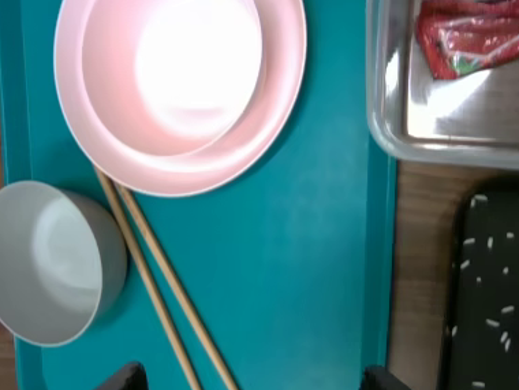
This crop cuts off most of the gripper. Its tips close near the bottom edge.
Prompt: Is the chopstick at (129, 236) less than 20 centimeters away from the gripper tips or not? Yes or no?
Response: No

Prompt: Is the small white bowl at (51, 255) less than 60 centimeters away from the gripper tips or not? Yes or no?
Response: Yes

Prompt: Is the red wrapper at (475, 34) less than 15 centimeters away from the gripper tips or not? Yes or no?
Response: No

